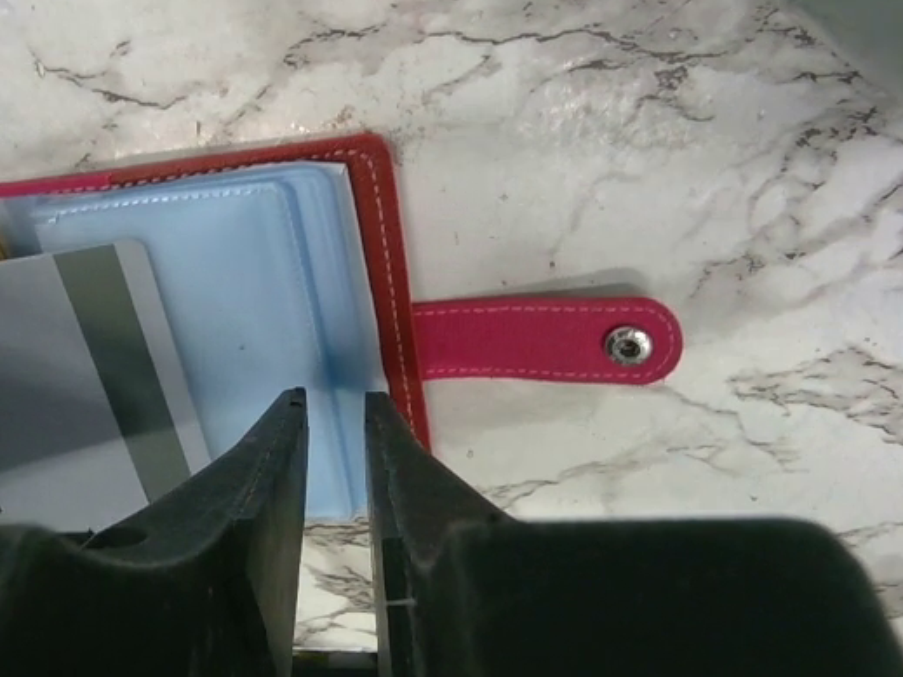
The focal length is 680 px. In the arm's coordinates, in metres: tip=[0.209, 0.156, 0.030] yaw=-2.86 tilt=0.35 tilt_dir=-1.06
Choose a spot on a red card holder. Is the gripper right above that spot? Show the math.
Red card holder: at (385, 270)
Where the gripper would land: (339, 377)
Offset right in the image ≈ 0.010 m
Offset up in the image ≈ 0.025 m
Image right, in the arm's axes = (cos(yaw), sin(yaw)) = (cos(-2.86), sin(-2.86)) = (-0.961, -0.278)
Image up, in the arm's axes = (-sin(yaw), cos(yaw)) = (0.278, -0.961)
Move = offset right × image right + offset up × image up = 0.010 × (-0.961, -0.278) + 0.025 × (0.278, -0.961) = (-0.003, -0.027) m
Target = tip + move = (0.209, 0.156) + (-0.003, -0.027) = (0.206, 0.129) m
Length of the move = √((-0.003)² + (-0.027)²) = 0.027 m
Lined up (within 0.02 m)? 0.027 ≥ 0.02, so no
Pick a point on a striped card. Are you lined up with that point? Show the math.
Striped card: at (44, 369)
Where the gripper would land: (339, 377)
Offset right in the image ≈ -0.067 m
Offset up in the image ≈ 0.005 m
Image right, in the arm's axes = (cos(yaw), sin(yaw)) = (cos(-2.86), sin(-2.86)) = (-0.961, -0.278)
Image up, in the arm's axes = (-sin(yaw), cos(yaw)) = (0.278, -0.961)
Move = offset right × image right + offset up × image up = -0.067 × (-0.961, -0.278) + 0.005 × (0.278, -0.961) = (0.066, 0.014) m
Target = tip + move = (0.209, 0.156) + (0.066, 0.014) = (0.275, 0.170) m
Length of the move = √(0.066² + 0.014²) = 0.067 m
Lined up (within 0.02 m)? 0.067 ≥ 0.02, so no
